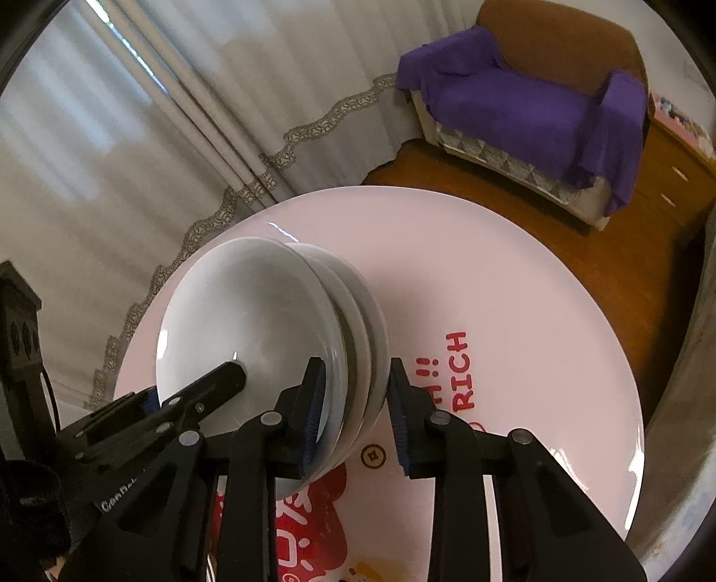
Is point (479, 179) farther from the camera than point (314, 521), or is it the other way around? point (479, 179)
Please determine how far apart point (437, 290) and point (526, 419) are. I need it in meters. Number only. 0.092
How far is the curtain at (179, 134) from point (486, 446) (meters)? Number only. 0.870
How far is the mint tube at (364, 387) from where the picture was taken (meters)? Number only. no mint tube in this image
